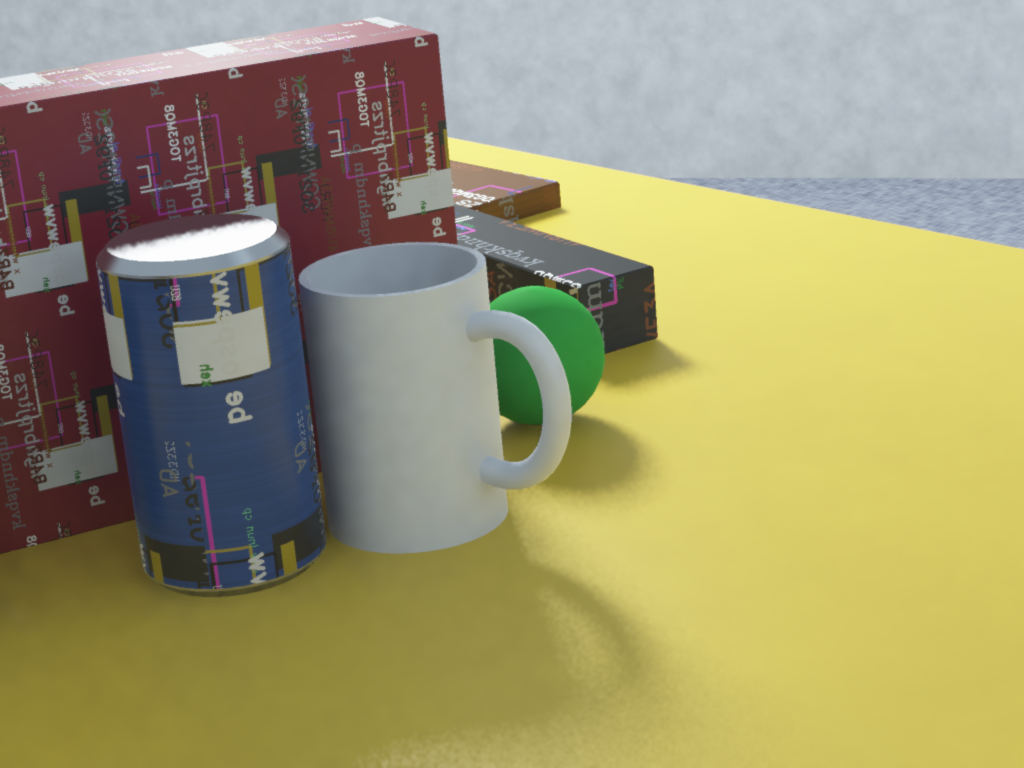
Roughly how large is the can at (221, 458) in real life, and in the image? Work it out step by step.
Physical size ≈ 13.3 cm
Endpoints: (187, 216), (241, 594)
Size in pixels = √((241 − 187)² + (594 − 216)²) = 382 px
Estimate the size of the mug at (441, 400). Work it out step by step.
Physical size ≈ 11.4 cm
Endpoints: (422, 242), (459, 544)
Size in pixels = √((459 − 422)² + (544 − 242)²) = 304 px
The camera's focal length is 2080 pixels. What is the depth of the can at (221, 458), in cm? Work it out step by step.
Depth = focal length × physical size ÷ size in pixels = 2080 × 13.3 ÷ 382 = 72.4 cm
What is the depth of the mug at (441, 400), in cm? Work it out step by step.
Depth = focal length × physical size ÷ size in pixels = 2080 × 11.4 ÷ 304 = 78.0 cm
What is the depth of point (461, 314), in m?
0.727
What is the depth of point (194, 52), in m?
0.804
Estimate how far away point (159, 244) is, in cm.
70.4
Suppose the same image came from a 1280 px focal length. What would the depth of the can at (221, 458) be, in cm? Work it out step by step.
Depth = focal length × physical size ÷ size in pixels = 1280 × 13.3 ÷ 382 = 44.6 cm
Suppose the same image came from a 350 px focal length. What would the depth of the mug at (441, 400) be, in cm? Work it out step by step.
Depth = focal length × physical size ÷ size in pixels = 350 × 11.4 ÷ 304 = 13.1 cm
